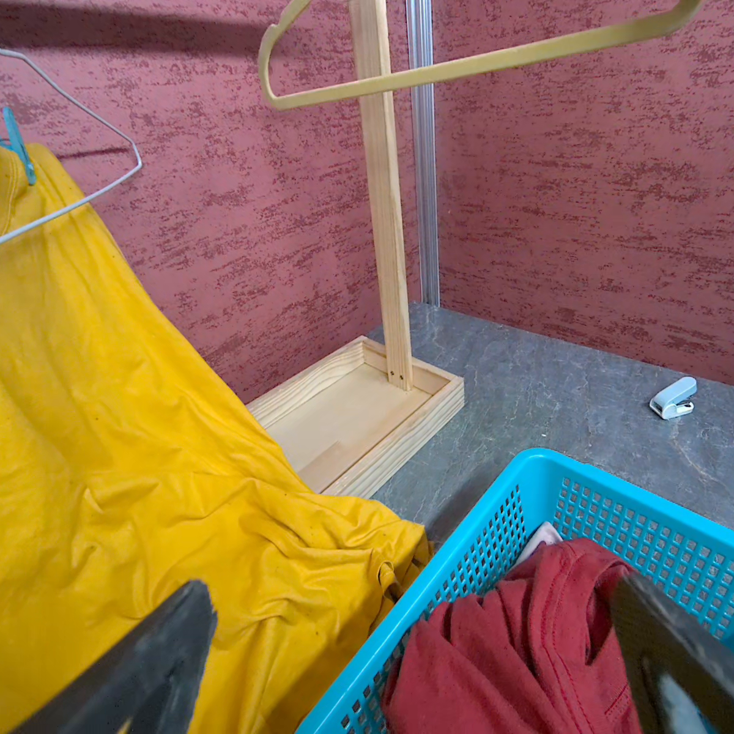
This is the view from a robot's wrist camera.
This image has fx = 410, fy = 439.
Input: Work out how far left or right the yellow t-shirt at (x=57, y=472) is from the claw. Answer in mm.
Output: Lining my fingers up with the yellow t-shirt at (x=57, y=472) takes a sideways move of 265 mm to the left.
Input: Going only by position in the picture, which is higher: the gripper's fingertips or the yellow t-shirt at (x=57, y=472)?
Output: The yellow t-shirt at (x=57, y=472) is higher in the picture.
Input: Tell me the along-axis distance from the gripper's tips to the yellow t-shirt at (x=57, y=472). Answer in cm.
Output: In the gripper's forward direction, the gap from the tips to the yellow t-shirt at (x=57, y=472) measures 17.7 cm.
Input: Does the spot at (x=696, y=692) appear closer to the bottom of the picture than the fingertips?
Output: Yes.
